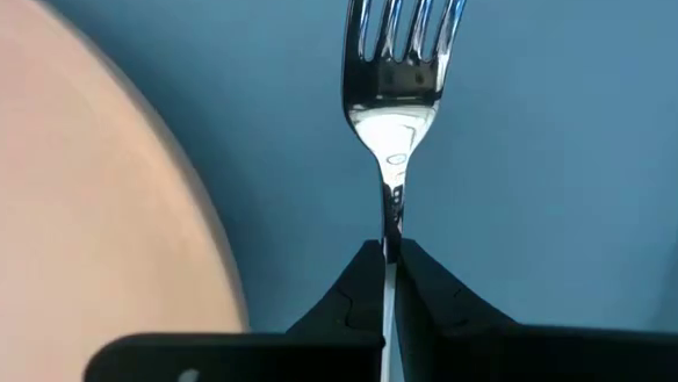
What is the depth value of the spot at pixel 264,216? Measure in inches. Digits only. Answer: 4.6
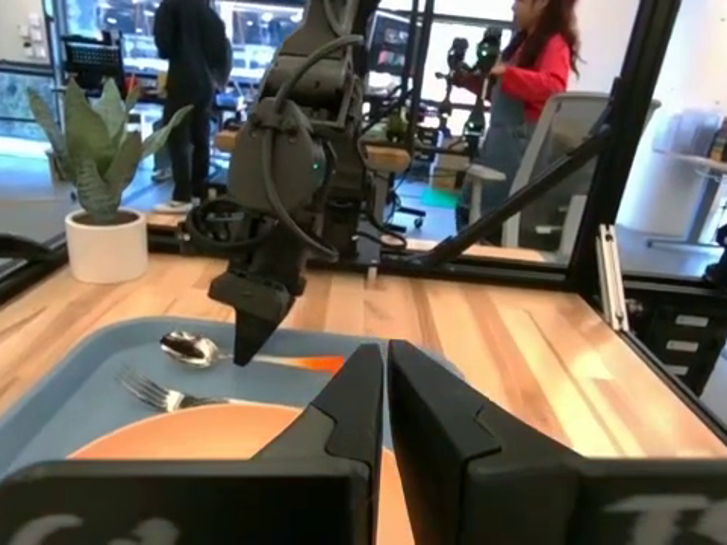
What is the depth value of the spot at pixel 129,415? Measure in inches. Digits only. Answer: 14.8
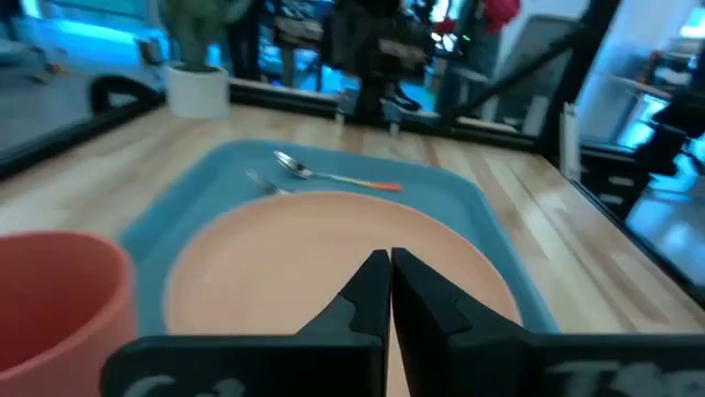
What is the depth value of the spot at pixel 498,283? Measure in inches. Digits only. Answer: 11.4
